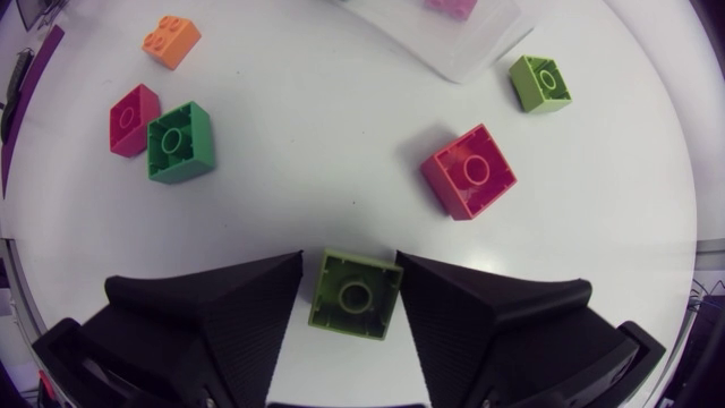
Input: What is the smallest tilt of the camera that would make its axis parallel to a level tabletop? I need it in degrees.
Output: 84 degrees
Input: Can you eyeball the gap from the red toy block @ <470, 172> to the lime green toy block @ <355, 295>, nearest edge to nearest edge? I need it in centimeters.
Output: 3.1 centimetres
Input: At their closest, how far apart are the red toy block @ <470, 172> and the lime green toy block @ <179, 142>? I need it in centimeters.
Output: 9.8 centimetres
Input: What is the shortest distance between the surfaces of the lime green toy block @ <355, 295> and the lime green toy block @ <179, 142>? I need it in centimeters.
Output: 6.6 centimetres
